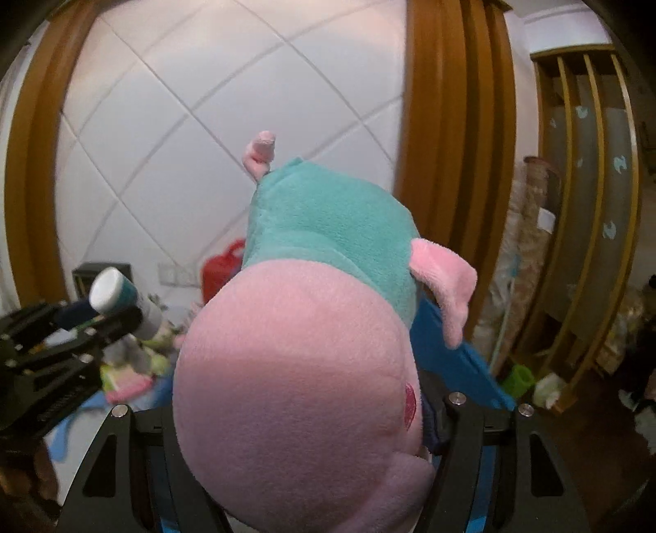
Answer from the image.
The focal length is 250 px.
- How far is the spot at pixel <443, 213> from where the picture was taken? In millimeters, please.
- 743 mm.
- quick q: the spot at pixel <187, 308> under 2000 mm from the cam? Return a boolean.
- true
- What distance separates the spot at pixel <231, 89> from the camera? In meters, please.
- 0.627 m or so.
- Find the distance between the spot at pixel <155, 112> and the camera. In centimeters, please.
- Roughly 59.8 cm from the viewpoint.
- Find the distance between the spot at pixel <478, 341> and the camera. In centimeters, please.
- That's 97.8 cm.
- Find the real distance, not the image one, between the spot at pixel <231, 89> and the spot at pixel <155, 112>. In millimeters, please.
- Roughly 291 mm.
